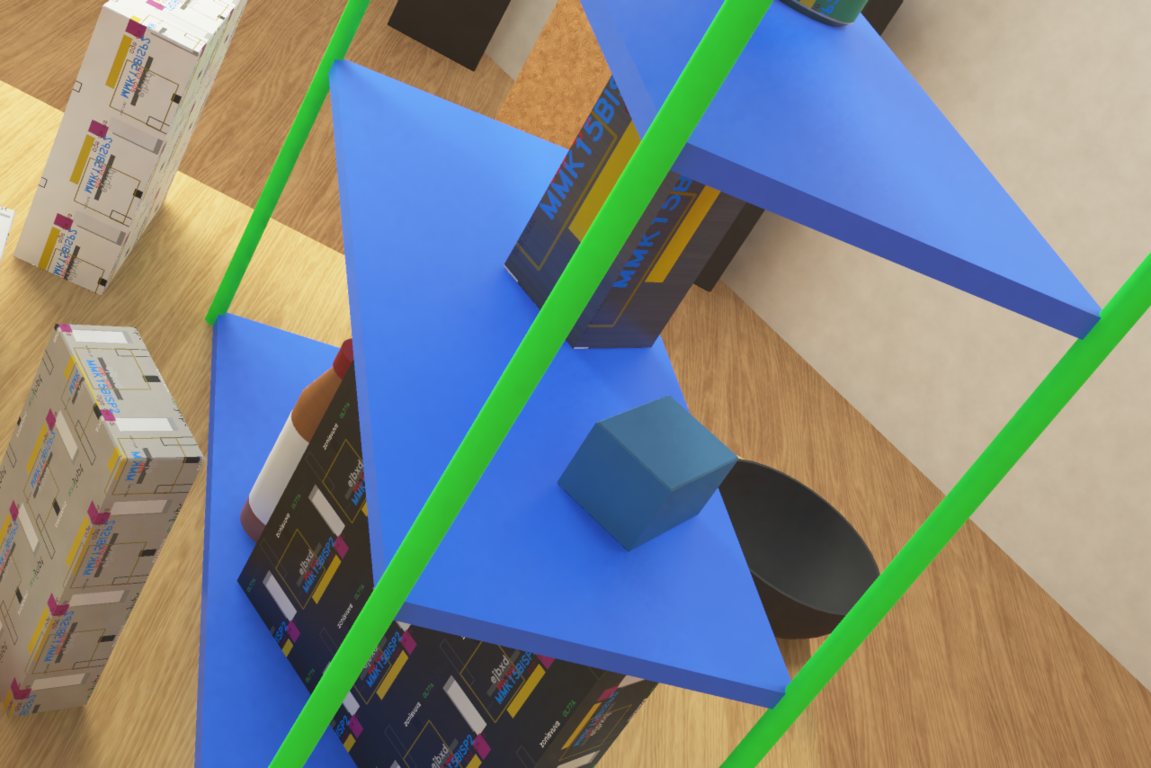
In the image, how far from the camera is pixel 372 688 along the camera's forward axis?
2.411 ft

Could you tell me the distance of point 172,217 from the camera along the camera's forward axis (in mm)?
1092

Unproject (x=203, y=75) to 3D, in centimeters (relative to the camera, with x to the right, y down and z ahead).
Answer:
(-25.0, -20.8, 96.2)

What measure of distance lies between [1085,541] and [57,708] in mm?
3000

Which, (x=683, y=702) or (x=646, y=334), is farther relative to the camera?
(x=683, y=702)

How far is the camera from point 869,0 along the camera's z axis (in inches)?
134.01

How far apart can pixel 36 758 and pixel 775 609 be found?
49.8 cm

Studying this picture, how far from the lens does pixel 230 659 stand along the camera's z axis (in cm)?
76.2

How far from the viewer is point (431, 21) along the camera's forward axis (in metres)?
4.14

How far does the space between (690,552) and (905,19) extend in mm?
3088

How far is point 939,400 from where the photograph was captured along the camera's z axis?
11.566 ft

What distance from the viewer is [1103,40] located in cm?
319.8

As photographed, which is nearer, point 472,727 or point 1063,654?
point 472,727

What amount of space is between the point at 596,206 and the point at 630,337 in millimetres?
80

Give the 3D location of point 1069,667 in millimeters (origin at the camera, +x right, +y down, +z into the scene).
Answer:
(1090, 626, 3159)

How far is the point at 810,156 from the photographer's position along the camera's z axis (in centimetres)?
49.3

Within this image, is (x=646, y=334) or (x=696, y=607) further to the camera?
(x=646, y=334)
